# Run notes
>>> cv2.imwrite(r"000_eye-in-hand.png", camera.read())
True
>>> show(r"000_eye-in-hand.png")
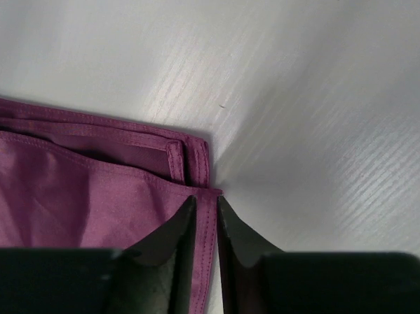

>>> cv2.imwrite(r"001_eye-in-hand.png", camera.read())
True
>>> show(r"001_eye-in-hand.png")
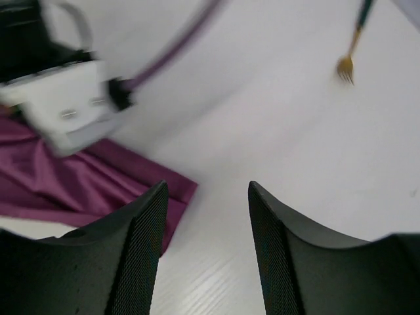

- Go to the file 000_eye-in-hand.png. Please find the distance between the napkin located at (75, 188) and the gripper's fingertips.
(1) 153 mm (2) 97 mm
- 2
